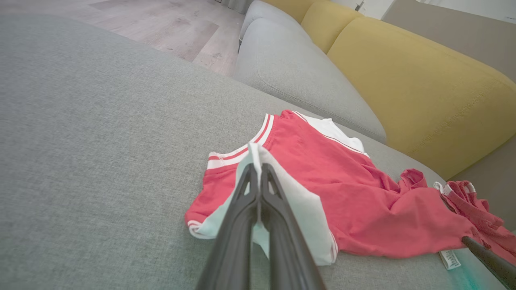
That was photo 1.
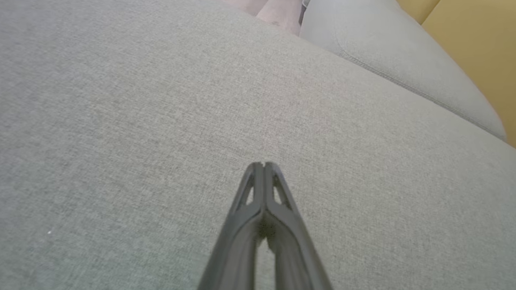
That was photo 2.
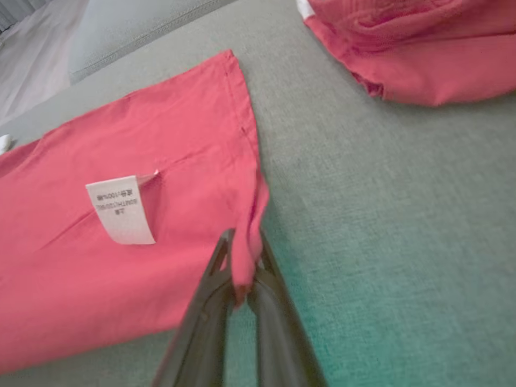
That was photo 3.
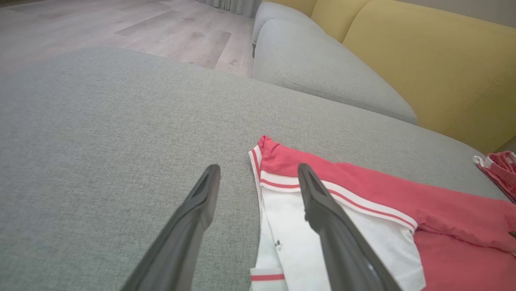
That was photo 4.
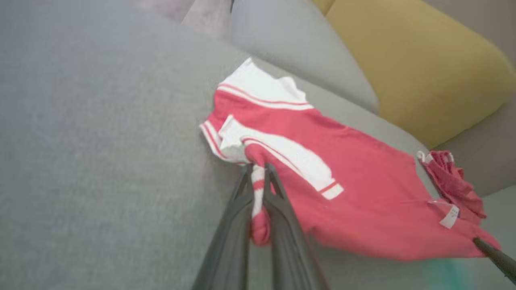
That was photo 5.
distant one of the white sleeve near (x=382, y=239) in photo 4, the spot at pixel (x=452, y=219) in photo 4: The spot at pixel (x=452, y=219) in photo 4.
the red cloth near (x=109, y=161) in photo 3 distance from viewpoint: 0.201 m.
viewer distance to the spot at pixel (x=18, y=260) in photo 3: 0.170 m.
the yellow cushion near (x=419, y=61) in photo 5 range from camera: 0.695 m.
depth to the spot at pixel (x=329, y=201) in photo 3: 0.148 m.
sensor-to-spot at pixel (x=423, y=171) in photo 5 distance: 0.432 m.
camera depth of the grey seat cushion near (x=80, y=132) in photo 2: 0.161 m.
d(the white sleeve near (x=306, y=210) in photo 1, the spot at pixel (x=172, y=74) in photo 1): 0.282 m.
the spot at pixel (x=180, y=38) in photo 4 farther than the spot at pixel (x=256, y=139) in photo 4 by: 1.311 m.
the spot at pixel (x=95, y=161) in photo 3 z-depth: 0.205 m.
